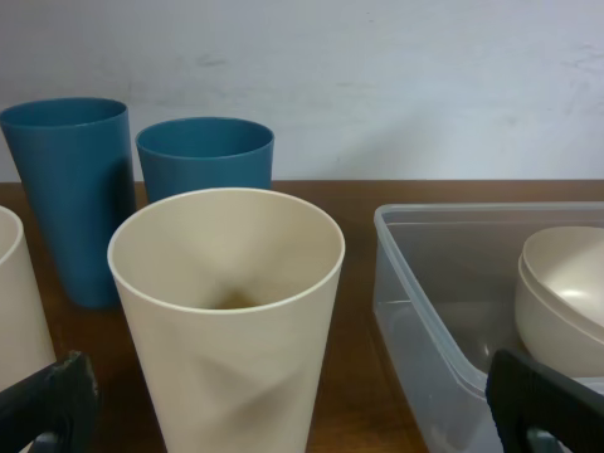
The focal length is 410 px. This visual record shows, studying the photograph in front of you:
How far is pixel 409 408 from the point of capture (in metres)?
0.294

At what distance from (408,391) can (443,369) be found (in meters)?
0.079

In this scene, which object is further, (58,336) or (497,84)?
(497,84)

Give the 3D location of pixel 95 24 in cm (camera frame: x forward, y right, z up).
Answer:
(51.6, -26.5, 25.9)

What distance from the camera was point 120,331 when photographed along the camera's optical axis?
0.344m

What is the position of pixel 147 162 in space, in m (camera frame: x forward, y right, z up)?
(0.259, -0.098, 0.041)

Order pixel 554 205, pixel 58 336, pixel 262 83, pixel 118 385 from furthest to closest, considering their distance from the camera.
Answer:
1. pixel 262 83
2. pixel 554 205
3. pixel 58 336
4. pixel 118 385

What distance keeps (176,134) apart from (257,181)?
0.084 metres

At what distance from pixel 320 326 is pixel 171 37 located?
50.7 centimetres

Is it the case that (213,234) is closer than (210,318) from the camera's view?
No

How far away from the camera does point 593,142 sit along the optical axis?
0.690 meters

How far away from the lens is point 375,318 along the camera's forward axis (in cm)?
37.6

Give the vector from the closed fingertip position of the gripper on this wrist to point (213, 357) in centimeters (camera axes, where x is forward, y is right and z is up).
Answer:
(4.7, -2.9, -1.2)

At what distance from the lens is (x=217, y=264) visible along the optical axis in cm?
21.2

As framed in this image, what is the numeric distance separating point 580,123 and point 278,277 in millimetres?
686

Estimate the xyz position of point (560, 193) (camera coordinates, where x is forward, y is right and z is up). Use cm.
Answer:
(65.9, 41.7, 5.4)

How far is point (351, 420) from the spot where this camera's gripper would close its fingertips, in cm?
21.5

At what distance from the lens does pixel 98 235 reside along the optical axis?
33.1 centimetres

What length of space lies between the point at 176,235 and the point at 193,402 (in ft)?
0.245

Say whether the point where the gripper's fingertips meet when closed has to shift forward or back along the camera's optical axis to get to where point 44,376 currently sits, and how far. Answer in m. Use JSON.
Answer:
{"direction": "back", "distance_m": 0.018}

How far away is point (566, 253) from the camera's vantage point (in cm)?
36.6

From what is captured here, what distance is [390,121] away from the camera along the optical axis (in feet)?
2.058

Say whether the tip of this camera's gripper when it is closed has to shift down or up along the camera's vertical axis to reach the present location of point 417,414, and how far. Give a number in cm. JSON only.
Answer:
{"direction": "down", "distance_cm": 9.7}

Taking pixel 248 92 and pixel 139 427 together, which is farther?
pixel 248 92

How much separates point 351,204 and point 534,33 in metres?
0.365

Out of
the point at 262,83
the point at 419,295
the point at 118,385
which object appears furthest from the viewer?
the point at 262,83

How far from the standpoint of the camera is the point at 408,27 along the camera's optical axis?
0.566m
